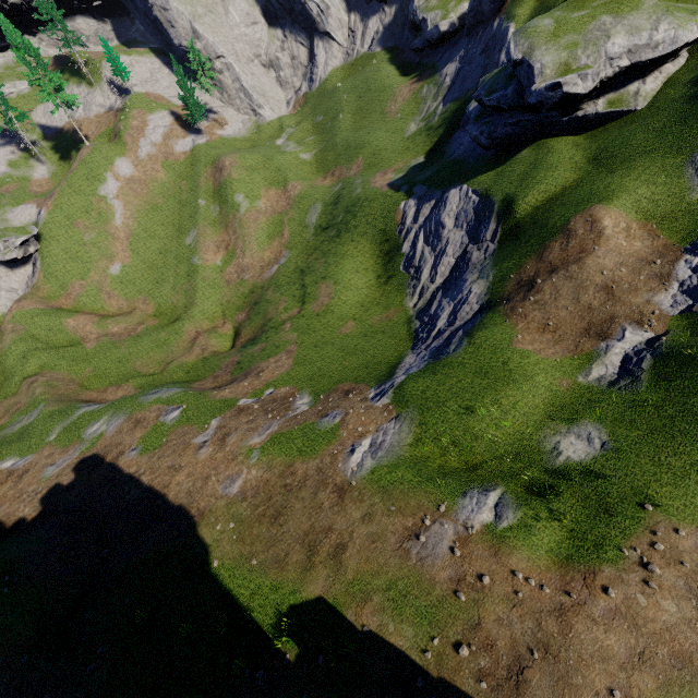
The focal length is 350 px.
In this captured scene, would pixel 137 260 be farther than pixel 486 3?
Yes

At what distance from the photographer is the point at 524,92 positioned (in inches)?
1081

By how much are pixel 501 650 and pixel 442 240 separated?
2924 cm

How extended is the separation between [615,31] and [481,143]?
35.9ft

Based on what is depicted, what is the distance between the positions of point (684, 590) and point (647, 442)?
5381mm

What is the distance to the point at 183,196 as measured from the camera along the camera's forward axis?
5491 cm

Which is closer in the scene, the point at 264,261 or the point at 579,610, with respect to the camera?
the point at 579,610

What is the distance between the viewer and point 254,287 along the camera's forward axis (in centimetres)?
4566

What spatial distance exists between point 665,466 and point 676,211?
1595cm

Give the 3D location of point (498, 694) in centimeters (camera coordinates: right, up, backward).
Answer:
(462, -1062, -1074)

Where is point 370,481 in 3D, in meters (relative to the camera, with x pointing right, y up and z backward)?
(1.09, -6.80, -17.91)

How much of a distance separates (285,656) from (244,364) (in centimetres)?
2466

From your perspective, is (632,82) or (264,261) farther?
(264,261)

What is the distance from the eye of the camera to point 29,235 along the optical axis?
156ft

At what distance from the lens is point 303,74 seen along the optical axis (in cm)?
6519

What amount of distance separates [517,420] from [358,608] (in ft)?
36.6

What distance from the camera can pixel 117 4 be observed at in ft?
221

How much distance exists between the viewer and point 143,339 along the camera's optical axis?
1684 inches

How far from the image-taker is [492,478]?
651 inches

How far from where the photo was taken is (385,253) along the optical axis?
3822 centimetres

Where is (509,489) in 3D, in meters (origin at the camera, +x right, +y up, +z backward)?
(7.22, -6.29, -15.67)

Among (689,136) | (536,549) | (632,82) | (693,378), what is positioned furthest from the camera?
(632,82)

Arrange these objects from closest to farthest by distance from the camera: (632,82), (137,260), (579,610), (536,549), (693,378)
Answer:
(579,610), (536,549), (693,378), (632,82), (137,260)
